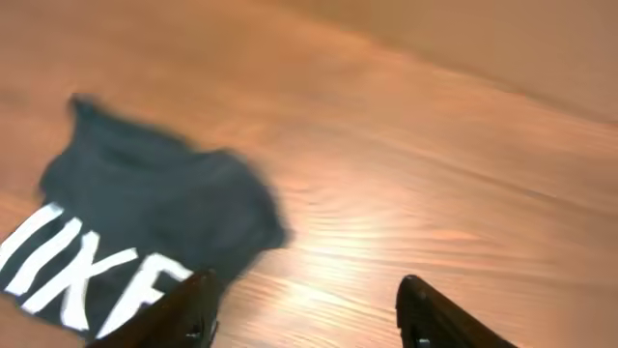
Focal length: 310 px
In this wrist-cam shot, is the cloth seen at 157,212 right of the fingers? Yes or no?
no
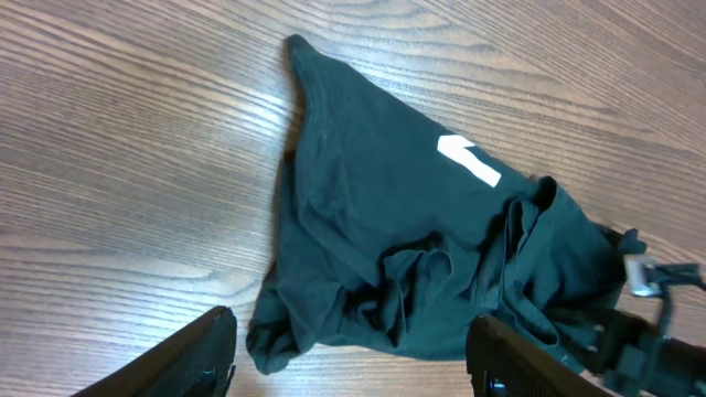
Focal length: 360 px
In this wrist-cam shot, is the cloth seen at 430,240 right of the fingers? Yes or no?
yes
